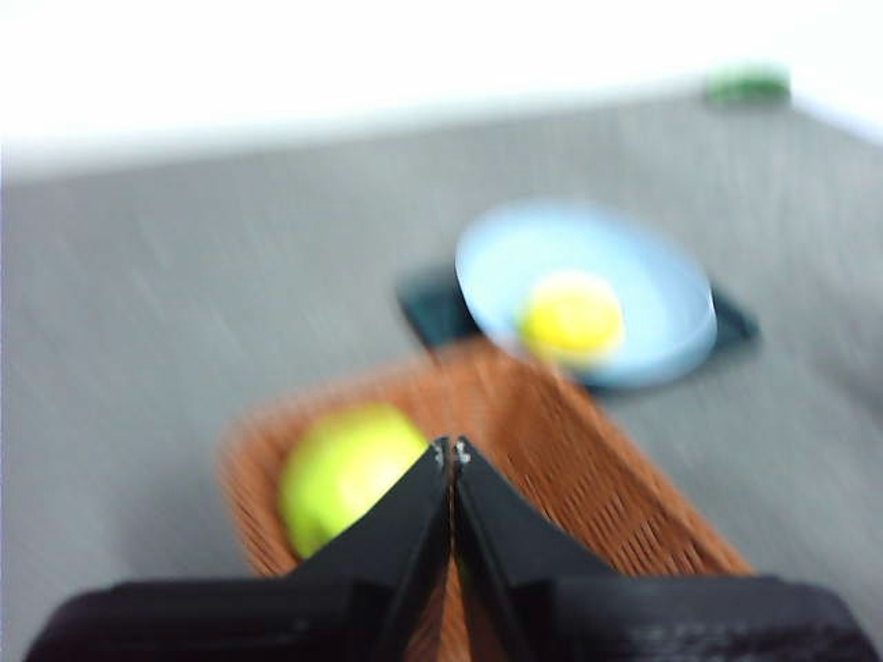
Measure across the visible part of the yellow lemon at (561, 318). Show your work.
Real span: about 7.5 cm
Edge pixels: (524, 305), (620, 340)
Apparent span = sqrt((620 - 524)^2 + (340 - 305)^2) = 102 px
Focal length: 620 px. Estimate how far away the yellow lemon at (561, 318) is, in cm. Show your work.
Distance from the camera = focal length * real span / apparent span = 620 * 7.5 / 102 = 45.6 cm
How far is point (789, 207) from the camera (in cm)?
71.2
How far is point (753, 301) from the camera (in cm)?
56.1
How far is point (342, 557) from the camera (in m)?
0.084
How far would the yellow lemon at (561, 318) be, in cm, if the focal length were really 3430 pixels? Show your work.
Distance from the camera = focal length * real span / apparent span = 3430 * 7.5 / 102 = 252.2 cm
